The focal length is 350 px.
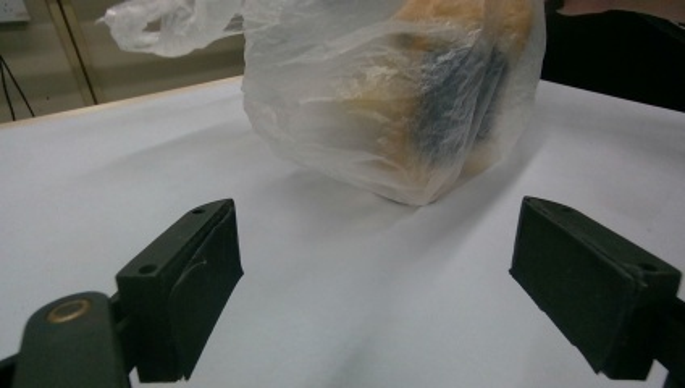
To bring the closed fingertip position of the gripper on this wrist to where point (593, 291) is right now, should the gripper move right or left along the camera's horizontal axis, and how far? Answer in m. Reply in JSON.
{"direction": "right", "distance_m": 0.042}

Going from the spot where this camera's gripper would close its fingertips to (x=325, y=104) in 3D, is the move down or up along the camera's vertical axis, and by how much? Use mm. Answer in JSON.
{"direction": "up", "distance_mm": 60}

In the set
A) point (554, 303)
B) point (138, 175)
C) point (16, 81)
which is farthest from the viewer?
point (16, 81)

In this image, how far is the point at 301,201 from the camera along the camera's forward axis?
0.875 ft

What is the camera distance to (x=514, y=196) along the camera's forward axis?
28.7cm

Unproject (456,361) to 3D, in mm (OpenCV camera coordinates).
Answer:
(55, 81, 170)

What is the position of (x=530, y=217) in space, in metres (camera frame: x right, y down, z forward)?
(0.049, 0.006, 0.091)

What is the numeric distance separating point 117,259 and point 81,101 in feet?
4.62

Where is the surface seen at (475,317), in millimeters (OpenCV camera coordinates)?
(73, 67, 191)

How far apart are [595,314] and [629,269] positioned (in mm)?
13

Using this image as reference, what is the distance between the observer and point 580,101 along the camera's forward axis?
49.0cm

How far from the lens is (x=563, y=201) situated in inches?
11.21

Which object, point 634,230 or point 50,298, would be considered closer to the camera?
point 50,298

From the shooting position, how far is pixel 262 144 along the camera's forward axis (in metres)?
0.33

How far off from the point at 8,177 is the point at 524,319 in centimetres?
37.8

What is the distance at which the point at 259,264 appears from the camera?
21.4 cm

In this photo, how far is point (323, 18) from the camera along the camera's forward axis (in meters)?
0.20

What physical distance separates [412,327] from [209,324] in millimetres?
130

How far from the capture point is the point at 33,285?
0.19 m

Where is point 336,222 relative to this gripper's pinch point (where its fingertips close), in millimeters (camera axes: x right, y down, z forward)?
(-14, 12, 136)

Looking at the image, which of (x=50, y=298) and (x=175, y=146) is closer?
(x=50, y=298)

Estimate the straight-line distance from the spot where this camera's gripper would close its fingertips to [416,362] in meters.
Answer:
0.10

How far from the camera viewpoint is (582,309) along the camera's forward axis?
0.07 meters

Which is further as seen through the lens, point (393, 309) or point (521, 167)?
point (521, 167)

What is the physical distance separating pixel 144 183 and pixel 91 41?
1.33 metres

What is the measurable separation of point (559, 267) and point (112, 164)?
327 mm

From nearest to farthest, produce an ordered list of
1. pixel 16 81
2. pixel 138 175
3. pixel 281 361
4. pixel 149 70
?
pixel 281 361
pixel 138 175
pixel 16 81
pixel 149 70
